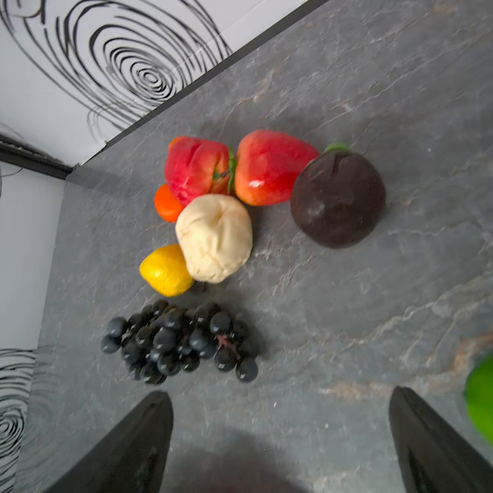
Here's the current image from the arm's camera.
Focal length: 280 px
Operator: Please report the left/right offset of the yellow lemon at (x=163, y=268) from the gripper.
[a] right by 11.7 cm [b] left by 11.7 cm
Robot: b
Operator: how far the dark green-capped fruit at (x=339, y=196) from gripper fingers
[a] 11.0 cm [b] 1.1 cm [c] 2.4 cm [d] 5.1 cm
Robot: a
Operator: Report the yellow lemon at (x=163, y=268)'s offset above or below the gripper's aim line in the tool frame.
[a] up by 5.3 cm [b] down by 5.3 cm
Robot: b
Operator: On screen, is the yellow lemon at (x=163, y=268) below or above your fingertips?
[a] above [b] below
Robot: a
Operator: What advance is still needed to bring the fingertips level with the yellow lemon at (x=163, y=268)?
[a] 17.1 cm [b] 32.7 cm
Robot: a
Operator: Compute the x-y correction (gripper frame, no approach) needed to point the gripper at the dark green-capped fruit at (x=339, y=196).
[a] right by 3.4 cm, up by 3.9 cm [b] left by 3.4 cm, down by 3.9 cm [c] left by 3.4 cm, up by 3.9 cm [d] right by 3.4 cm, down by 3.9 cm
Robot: a
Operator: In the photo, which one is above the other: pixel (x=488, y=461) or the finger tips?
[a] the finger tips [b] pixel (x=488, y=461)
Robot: a
